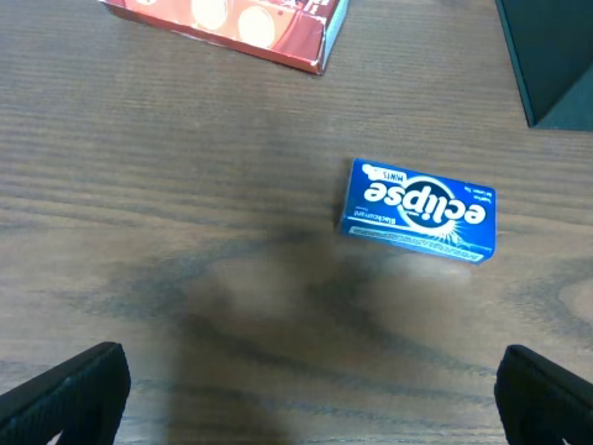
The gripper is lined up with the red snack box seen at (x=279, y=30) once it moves 0.7 inches left and 2.8 inches up.
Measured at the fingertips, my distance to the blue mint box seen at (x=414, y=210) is 4.8 inches.
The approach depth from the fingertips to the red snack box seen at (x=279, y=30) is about 7.1 inches.
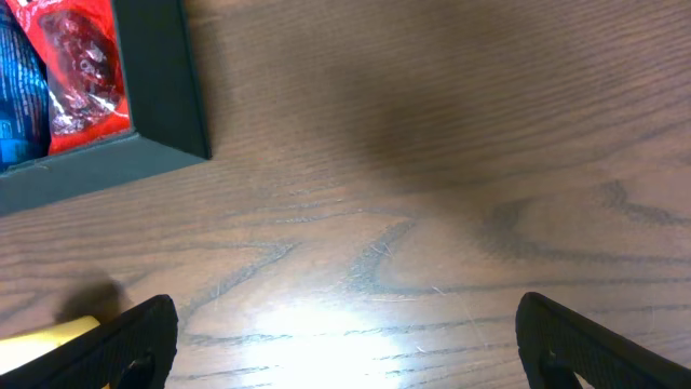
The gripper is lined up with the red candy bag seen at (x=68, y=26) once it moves 7.1 inches left and 3.0 inches up.
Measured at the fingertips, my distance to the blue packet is 11.0 inches.
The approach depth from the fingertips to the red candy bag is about 7.0 inches.
